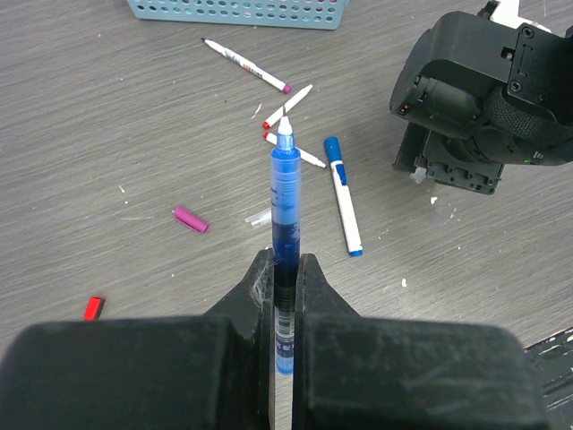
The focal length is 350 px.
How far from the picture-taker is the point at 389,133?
43.6 cm

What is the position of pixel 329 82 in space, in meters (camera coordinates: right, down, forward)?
(0.055, -0.171, 0.448)

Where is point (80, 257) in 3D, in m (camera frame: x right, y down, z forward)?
(-0.231, 0.045, 0.388)

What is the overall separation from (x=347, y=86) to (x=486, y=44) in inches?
10.37

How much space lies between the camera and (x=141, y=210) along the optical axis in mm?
403

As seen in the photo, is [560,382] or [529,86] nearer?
[529,86]

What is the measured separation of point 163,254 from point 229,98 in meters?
0.206

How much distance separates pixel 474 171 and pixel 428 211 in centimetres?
10.0

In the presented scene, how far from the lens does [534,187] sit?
0.428 metres

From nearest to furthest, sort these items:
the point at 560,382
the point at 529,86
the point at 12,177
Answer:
the point at 529,86, the point at 560,382, the point at 12,177

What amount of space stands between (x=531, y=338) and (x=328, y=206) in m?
0.271

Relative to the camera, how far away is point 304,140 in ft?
1.408

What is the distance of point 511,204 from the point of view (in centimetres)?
42.2

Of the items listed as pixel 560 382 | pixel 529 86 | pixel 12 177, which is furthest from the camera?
pixel 12 177

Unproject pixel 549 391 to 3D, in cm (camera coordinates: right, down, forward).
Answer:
(28.4, 18.8, 37.6)

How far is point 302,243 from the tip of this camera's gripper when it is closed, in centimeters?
25.3

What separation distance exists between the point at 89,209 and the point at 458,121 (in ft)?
1.263

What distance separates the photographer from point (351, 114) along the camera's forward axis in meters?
0.440

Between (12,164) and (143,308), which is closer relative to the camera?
(143,308)

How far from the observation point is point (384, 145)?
43.2 cm

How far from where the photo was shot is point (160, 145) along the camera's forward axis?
420 mm

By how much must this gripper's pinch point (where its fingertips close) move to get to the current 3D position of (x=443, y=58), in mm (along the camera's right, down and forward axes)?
(89, -105, 43)

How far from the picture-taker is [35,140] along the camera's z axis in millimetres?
416

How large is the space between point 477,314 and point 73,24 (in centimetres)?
61.4

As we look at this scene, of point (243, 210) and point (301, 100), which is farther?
point (301, 100)

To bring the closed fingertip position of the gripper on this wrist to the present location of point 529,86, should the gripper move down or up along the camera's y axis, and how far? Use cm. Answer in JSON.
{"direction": "up", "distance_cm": 9.0}

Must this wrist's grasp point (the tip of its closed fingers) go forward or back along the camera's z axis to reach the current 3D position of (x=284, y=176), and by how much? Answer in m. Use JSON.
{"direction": "back", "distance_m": 0.045}
